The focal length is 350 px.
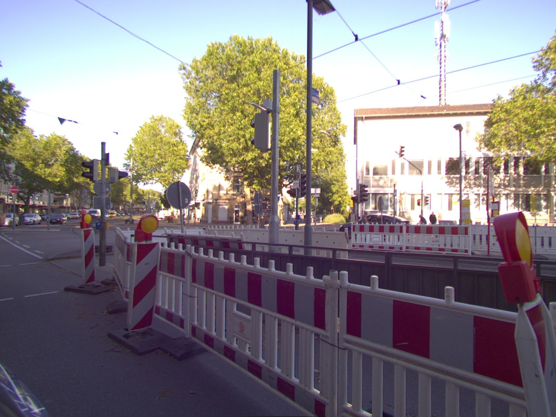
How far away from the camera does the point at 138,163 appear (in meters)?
58.6

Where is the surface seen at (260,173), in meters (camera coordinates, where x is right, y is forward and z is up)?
(-2.15, 42.47, 4.19)

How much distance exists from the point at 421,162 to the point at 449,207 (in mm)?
6637

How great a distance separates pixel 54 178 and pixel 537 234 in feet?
239

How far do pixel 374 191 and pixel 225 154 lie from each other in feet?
55.4

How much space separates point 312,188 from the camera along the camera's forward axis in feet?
16.2

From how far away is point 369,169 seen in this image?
3817 cm

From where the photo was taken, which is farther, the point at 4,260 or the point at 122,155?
the point at 122,155

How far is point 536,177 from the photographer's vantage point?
114 feet

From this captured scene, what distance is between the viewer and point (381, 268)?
32.3ft

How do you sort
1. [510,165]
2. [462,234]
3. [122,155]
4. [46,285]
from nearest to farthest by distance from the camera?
[46,285]
[462,234]
[510,165]
[122,155]

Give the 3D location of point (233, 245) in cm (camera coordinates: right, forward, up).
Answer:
(-72, 562, -58)

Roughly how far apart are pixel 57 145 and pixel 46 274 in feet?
227

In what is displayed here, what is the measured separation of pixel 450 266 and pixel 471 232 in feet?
4.42

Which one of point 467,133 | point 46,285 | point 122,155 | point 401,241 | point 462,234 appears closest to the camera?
point 46,285

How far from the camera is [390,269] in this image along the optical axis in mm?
9595

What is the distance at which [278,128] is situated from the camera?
5.31 metres

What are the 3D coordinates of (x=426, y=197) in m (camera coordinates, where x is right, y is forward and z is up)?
(15.98, 37.06, 1.11)

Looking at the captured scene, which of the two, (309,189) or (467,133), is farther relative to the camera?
(467,133)

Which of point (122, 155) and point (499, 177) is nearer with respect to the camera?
point (499, 177)

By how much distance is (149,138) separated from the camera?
58377 mm

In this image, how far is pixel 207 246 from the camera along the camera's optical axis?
6.03 metres

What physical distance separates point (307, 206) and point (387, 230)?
8479mm
